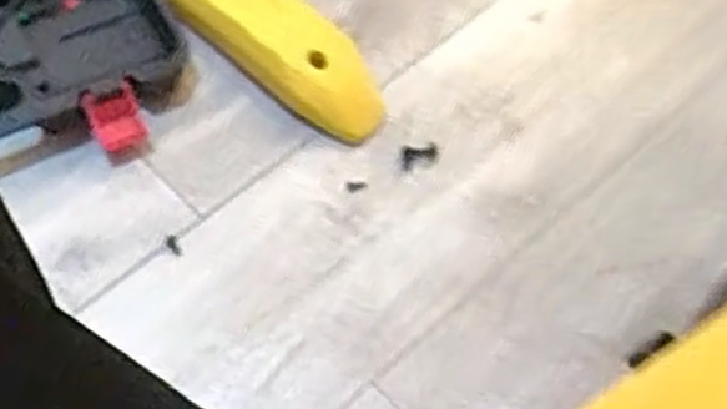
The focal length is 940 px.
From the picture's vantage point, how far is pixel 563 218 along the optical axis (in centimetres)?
82.4

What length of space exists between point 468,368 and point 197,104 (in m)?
0.340

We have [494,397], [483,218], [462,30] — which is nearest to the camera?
[494,397]

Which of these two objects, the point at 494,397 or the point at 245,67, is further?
the point at 245,67

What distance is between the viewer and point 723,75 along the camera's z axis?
915 mm

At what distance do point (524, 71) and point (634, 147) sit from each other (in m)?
0.121

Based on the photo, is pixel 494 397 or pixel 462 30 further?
pixel 462 30

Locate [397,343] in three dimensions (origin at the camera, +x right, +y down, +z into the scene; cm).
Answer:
(2.7, 11.1, 75.4)

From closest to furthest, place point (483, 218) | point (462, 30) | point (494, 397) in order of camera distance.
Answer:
point (494, 397), point (483, 218), point (462, 30)

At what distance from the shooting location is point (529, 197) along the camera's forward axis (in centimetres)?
83.0

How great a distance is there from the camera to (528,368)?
2.435 feet

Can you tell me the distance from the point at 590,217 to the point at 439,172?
5.27 inches

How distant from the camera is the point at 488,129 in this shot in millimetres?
859

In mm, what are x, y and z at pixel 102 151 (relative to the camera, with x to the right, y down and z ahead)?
(-225, -46, 800)

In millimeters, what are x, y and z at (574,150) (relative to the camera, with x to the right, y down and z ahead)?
(188, -48, 860)

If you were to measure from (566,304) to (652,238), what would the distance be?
0.101 m

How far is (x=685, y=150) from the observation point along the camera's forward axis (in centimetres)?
87.2

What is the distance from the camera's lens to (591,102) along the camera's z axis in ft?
2.896

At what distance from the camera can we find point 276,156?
2.701ft

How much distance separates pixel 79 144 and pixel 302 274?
0.224 metres

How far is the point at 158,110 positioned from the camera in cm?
84.1

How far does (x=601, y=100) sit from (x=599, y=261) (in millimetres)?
172
